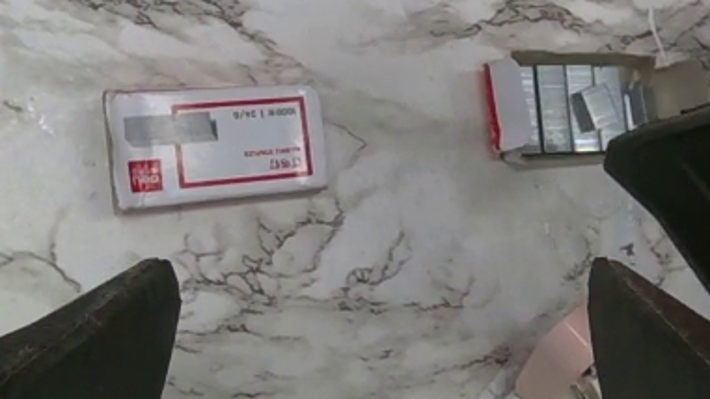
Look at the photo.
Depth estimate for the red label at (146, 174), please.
Roughly 25.1 cm.
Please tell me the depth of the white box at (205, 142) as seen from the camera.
Maybe 25.8 cm.
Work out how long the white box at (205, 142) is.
Roughly 6.7 cm at its longest.
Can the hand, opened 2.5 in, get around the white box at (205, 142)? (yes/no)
Yes.
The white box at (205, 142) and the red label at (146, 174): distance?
About 2.1 cm, straight-line.
